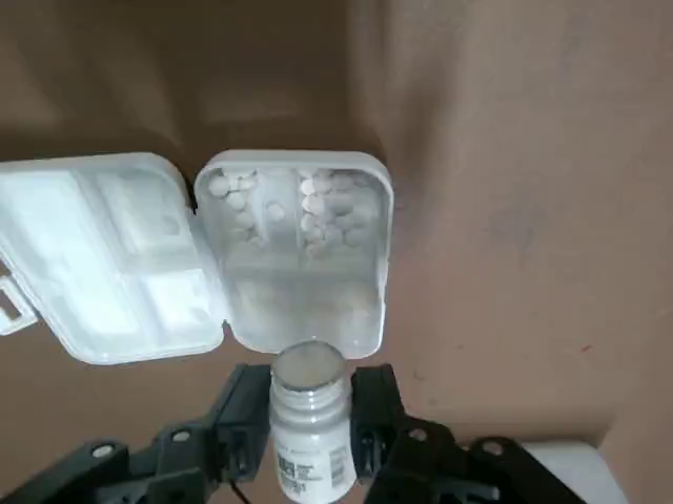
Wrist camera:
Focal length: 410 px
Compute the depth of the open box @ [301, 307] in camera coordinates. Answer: 7.5 inches
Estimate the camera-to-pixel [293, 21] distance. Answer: 5.1 inches
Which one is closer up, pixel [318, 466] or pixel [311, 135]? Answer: pixel [318, 466]
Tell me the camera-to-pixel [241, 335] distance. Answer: 8.1 inches
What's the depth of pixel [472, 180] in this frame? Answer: 6.7 inches
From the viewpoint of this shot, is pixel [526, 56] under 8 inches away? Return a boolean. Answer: true
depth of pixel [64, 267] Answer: 6.8 inches
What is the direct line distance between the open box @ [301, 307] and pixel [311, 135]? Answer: 3.1 inches
